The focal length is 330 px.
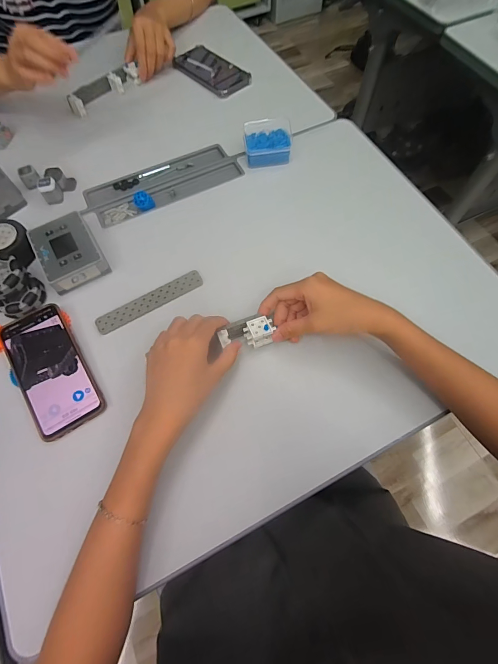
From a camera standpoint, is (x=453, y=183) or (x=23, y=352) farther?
(x=453, y=183)

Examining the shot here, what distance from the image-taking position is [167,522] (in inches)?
13.58

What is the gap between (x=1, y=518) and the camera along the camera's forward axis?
0.34 m

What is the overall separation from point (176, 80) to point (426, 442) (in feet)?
3.43

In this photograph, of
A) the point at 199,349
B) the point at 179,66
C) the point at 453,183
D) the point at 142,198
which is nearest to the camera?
the point at 199,349

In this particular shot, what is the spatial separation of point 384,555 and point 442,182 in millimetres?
1365

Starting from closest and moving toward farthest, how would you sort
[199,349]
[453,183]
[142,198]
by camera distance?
1. [199,349]
2. [142,198]
3. [453,183]

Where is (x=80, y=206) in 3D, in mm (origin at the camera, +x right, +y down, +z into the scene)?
(-263, -196, 510)

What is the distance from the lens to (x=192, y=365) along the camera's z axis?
1.089 ft

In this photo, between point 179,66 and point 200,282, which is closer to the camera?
point 200,282

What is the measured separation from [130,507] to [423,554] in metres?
0.28

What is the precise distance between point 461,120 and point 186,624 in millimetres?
1498

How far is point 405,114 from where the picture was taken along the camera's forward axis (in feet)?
4.03

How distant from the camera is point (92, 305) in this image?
0.45 metres

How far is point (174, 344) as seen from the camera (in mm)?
332

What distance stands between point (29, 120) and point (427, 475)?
1.21 metres

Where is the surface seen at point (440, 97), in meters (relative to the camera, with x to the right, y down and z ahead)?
(0.656, -0.804, 1.121)

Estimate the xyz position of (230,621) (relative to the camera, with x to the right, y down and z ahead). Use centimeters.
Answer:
(-2.2, 33.7, 38.1)

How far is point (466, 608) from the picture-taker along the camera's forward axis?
0.810 feet

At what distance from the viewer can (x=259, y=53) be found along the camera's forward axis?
0.66m

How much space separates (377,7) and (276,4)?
1.30 meters

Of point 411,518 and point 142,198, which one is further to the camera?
point 411,518

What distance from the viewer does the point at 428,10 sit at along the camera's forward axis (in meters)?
0.72
